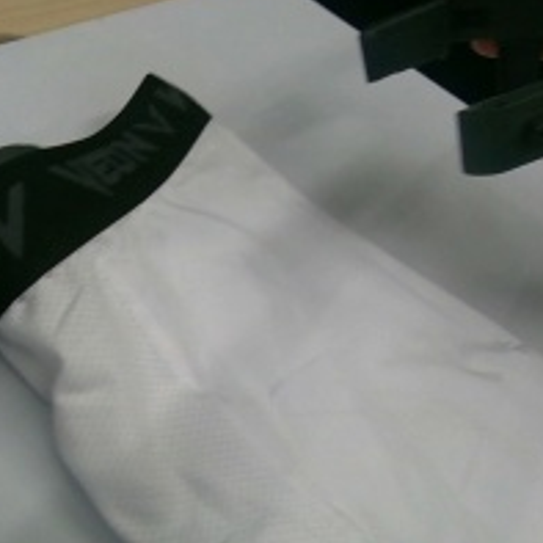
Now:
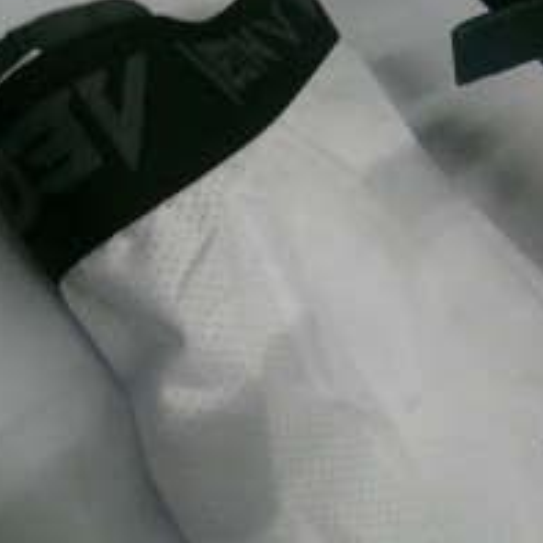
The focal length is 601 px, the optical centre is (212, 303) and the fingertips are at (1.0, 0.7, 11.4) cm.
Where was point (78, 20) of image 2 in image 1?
out of view
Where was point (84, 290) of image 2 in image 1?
[5, 341]
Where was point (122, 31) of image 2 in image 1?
[4, 170]
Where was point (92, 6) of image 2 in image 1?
out of view
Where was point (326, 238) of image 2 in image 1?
[198, 276]
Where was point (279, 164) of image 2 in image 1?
[152, 228]
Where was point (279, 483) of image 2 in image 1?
[155, 451]
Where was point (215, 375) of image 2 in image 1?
[90, 382]
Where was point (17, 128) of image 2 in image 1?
out of view
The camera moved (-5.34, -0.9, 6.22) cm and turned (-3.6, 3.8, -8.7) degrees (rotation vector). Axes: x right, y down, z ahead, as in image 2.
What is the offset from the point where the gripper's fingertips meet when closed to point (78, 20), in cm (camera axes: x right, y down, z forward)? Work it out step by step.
In image 1: out of view, so can't triangulate
Depth by eye: about 12.5 cm
Right of the camera = (x - centre x) * depth / focal length = (78 - 212) * 12.5 / 601 = -2.8 cm
Down from the camera = (y - centre y) * depth / focal length = (20 - 303) * 12.5 / 601 = -5.9 cm
Offset = (right, down, depth) - fingertips = (-2.8, -5.9, 12.5) - (1.0, 0.7, 11.4) = (-3.8, -6.6, 1.1) cm
Between the fingers? no
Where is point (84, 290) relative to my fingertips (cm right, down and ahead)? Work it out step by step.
In image 1: (5, 341)
Lens distortion: small
Without the rotation = (5, 341) rotated by (3.6, -3.8, 8.7) degrees = (-41, 268)
Shift in x = -41 - 84 = -125 px
Pixels from centre = -41 - 212 = -253 px
Depth = (focal length * move right - pixels from centre * move ahead) / shift = (601 * (-5.34) - (-253) * 6.22) / (-125) = (-3209.34 - (-1573.66)) / (-125) = -1635.68 / (-125) = 13.1 cm
Right of the camera = (x - centre x) * depth / focal length = (84 - 212) * 13.1 / 601 = -2.8 cm
Down from the camera = (y - centre y) * depth / focal length = (290 - 303) * 13.1 / 601 = -0.3 cm
Offset = (right, down, depth) - fingertips = (-2.8, -0.3, 13.1) - (1.0, 0.7, 11.4) = (-3.8, -1.0, 1.7) cm
Between the fingers? no
